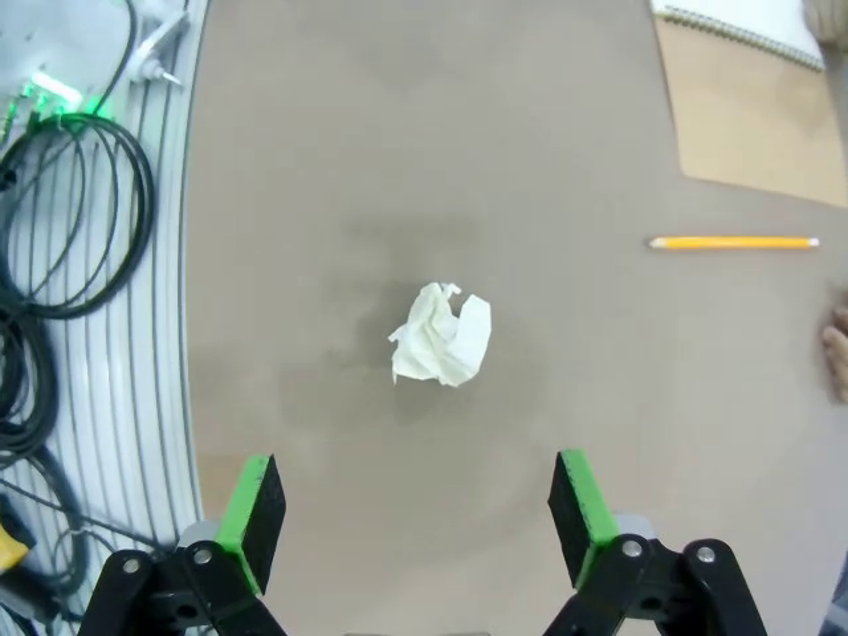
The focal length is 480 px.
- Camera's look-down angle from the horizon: 87 deg
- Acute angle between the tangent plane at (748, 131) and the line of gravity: 90 deg
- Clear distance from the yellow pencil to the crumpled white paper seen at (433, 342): 12.5 centimeters
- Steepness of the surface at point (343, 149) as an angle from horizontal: 0 deg
